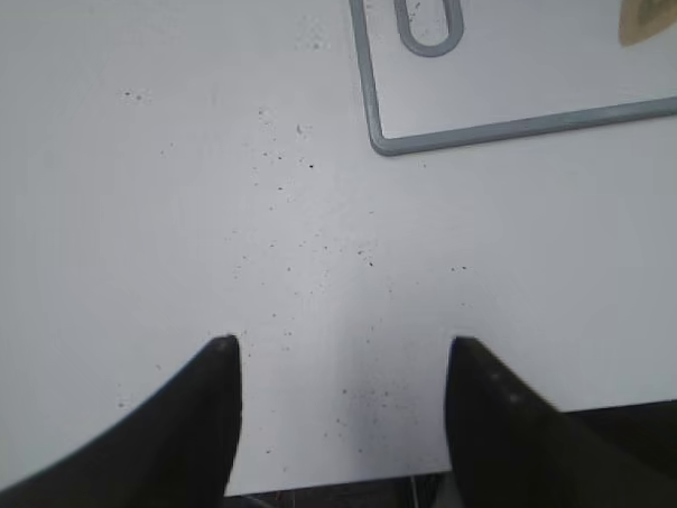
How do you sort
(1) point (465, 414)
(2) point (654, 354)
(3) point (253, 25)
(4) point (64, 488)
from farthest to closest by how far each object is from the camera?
(3) point (253, 25), (2) point (654, 354), (1) point (465, 414), (4) point (64, 488)

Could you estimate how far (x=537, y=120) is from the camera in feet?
1.027

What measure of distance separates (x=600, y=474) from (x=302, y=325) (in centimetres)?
26.1

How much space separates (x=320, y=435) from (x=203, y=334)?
0.090 metres

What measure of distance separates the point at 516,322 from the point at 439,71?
15.2cm

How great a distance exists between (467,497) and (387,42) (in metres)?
0.280

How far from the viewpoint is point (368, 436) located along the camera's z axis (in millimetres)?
318

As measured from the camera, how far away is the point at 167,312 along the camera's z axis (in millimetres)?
335

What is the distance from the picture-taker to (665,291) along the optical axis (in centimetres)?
30.7

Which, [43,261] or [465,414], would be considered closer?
[465,414]

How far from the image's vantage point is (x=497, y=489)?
9.0 centimetres

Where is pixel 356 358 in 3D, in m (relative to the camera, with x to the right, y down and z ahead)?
(0.011, 0.060, 0.322)

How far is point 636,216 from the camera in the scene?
12.24 inches

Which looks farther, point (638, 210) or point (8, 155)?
point (8, 155)

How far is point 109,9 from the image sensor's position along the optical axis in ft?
1.151

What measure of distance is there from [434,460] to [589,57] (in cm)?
24.3

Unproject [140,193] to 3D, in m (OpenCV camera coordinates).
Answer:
(-0.123, -0.038, 0.341)

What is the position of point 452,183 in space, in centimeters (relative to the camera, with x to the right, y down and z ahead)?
(6.7, -4.2, 32.3)

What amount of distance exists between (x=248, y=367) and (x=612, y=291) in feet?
0.693

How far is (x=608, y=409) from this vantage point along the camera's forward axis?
0.313m

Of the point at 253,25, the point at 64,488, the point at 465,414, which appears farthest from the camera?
the point at 253,25

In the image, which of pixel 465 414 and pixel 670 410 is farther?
pixel 670 410

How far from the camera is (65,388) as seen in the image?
33.7cm
